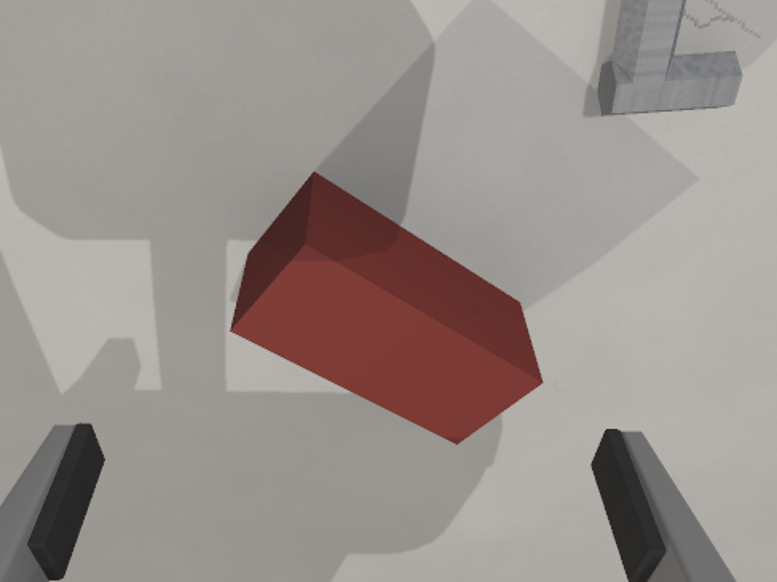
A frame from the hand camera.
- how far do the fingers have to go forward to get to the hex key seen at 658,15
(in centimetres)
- 4 centimetres
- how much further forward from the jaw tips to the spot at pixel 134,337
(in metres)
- 0.04 metres
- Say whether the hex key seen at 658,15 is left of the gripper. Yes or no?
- No
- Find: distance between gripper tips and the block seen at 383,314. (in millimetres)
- 23 millimetres
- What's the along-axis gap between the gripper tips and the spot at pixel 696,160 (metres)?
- 0.04 metres
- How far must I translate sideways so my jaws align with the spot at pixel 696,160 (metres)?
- 0.06 metres to the right
